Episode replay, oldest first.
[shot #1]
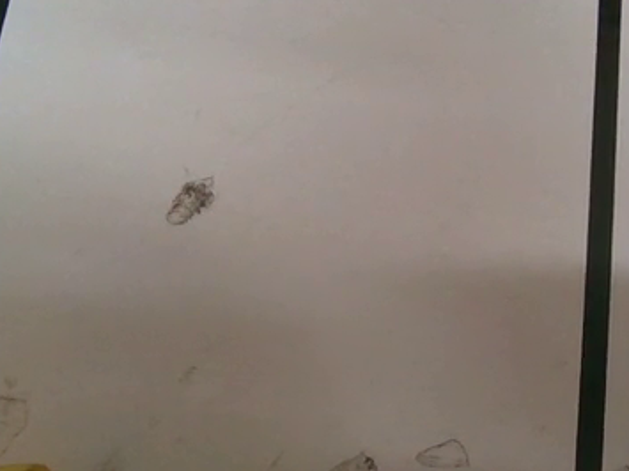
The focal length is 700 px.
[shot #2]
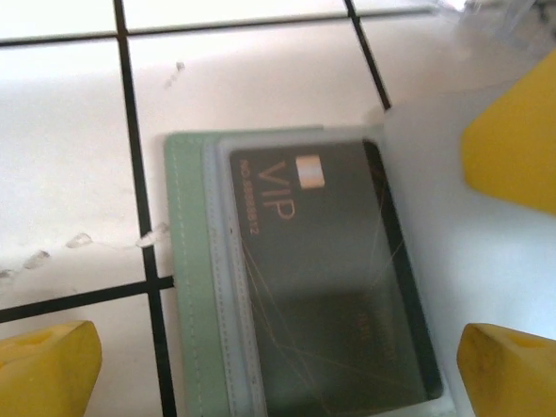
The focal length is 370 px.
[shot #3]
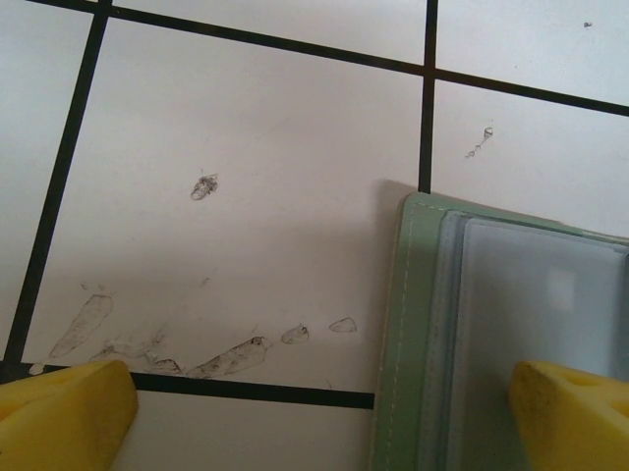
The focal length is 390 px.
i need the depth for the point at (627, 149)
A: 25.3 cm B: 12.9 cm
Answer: B
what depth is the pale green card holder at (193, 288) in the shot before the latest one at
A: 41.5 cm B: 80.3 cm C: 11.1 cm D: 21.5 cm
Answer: C
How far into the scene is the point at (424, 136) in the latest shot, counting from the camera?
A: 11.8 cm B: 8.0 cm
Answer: A
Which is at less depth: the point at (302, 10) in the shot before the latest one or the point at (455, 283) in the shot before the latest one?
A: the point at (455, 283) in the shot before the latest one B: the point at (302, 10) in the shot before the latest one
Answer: A
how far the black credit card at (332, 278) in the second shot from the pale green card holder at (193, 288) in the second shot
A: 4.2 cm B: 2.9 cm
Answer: A
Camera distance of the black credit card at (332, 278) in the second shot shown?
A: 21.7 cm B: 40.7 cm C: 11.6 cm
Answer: C
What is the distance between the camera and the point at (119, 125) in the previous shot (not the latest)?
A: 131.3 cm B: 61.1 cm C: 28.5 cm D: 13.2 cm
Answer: D
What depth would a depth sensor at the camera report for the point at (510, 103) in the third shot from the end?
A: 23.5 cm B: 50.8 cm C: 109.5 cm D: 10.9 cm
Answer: D
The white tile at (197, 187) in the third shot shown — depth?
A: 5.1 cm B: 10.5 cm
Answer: B
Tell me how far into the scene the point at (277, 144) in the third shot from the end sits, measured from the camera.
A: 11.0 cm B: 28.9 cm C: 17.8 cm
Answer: A
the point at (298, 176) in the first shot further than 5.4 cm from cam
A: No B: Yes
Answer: B
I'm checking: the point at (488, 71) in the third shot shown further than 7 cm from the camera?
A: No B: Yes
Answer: B
